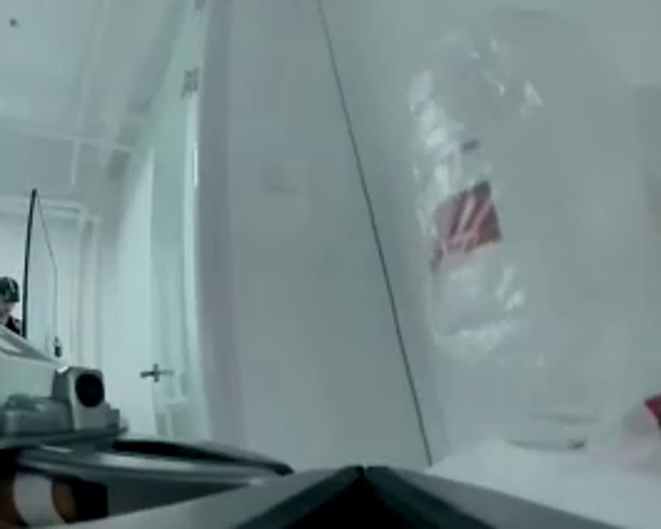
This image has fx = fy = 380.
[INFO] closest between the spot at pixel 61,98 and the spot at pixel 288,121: spot at pixel 288,121
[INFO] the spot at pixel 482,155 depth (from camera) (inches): 12.4
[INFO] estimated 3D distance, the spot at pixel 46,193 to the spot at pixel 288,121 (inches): 156.3
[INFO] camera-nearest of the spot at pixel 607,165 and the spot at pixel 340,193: spot at pixel 607,165
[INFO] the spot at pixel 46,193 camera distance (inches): 141.5
